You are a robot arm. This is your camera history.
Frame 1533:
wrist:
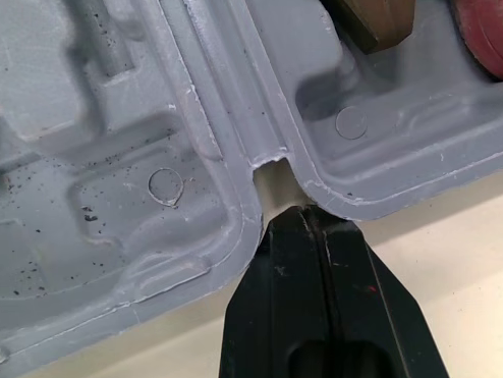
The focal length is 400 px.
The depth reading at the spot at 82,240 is 99 mm.
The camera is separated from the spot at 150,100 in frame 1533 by 91 mm.
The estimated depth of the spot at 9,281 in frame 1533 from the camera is 98 mm.
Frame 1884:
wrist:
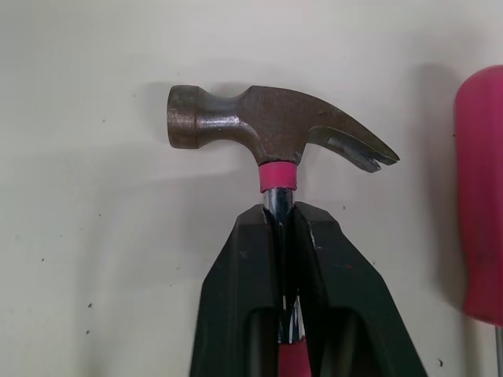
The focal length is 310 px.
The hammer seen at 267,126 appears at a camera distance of 98 mm.
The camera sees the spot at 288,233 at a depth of 96 mm.
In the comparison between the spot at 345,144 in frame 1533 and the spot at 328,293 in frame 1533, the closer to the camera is the spot at 328,293 in frame 1533.
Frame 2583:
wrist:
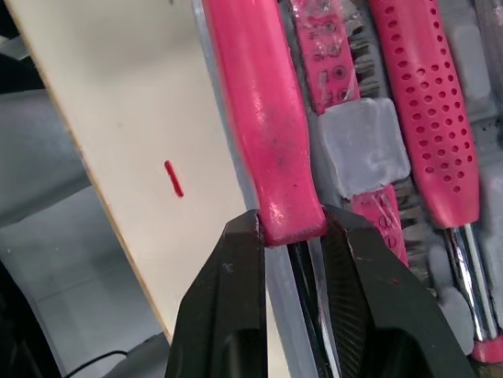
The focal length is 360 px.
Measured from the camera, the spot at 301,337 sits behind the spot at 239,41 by 37 mm.
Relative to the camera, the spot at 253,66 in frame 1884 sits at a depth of 111 mm.
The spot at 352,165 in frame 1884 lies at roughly 107 mm from the camera.
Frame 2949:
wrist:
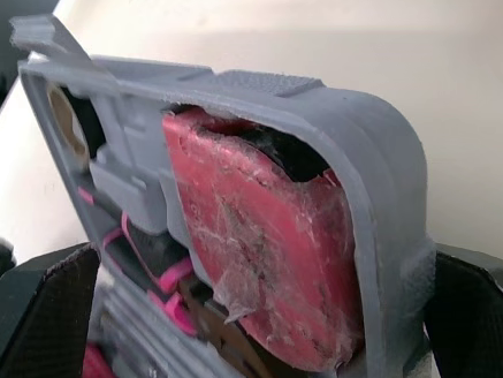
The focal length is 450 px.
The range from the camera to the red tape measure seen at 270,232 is 85 mm.
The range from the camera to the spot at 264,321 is 109 mm.
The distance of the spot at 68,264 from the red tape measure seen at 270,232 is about 38 mm.
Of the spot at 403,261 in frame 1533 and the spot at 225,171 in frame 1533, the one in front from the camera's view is the spot at 225,171 in frame 1533.
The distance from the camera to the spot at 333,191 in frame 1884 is 104 mm.
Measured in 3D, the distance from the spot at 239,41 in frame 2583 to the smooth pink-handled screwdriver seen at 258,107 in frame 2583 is 17 mm.
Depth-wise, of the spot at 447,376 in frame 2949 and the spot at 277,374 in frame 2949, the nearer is the spot at 447,376 in frame 2949.
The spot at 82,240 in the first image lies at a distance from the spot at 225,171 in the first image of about 43 mm.
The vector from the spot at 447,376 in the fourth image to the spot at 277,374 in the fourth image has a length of 59 mm.
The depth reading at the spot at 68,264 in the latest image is 80 mm.
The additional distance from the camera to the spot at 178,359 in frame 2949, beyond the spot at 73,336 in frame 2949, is 118 mm.
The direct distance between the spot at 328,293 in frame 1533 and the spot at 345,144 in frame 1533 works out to 46 mm.
